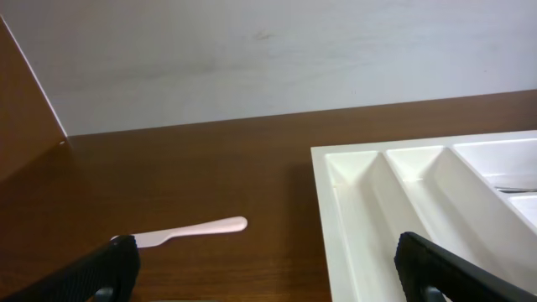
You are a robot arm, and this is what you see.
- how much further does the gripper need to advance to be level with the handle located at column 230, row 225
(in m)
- Roughly 0.188 meters.
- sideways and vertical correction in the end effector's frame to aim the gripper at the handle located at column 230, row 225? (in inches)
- Move the gripper 1.9 inches left and 6.1 inches down.
